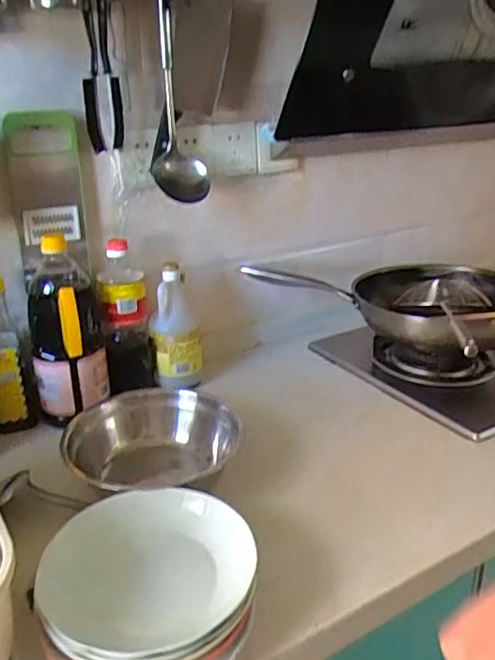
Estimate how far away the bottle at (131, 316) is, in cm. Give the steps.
Edges: (115, 237), (135, 389)
Actual span: about 24.9 cm
Span in the image = sqrt((135 - 115)^2 + (389 - 237)^2) = 153 px
Focal length: about 570 px
Depth = focal length * actual span / span in the image = 570 * 24.9 / 153 = 92.8 cm
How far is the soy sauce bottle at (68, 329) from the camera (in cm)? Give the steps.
Edges: (47, 234), (77, 415)
Actual span: about 27.6 cm
Span in the image = sqrt((77 - 47)^2 + (415 - 234)^2) = 183 px
Depth = focal length * actual span / span in the image = 570 * 27.6 / 183 = 86.0 cm
